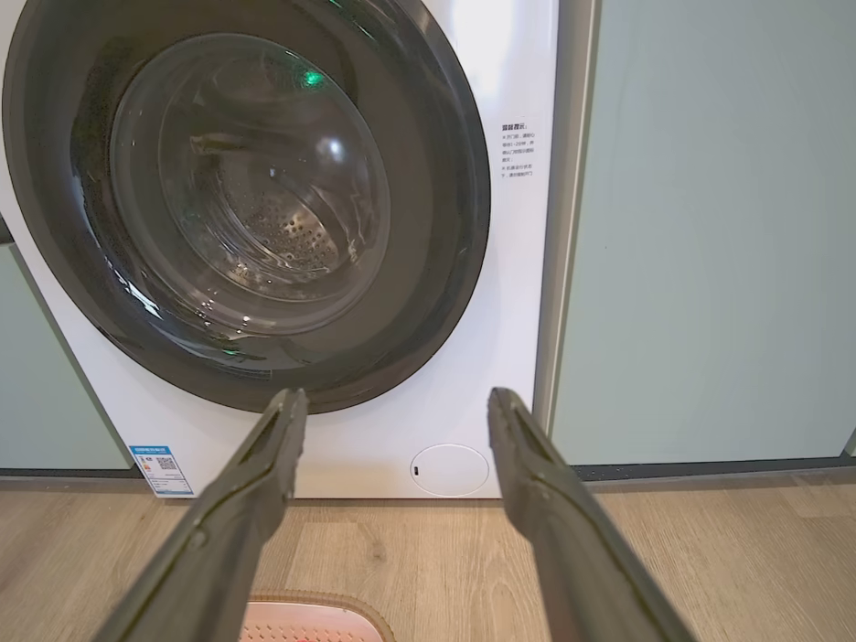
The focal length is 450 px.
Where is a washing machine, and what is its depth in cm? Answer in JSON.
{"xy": [262, 161], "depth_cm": 48.4}
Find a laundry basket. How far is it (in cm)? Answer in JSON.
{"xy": [331, 620], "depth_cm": 45.5}
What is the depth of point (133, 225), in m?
0.515
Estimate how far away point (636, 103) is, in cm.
42.9
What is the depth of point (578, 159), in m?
0.455
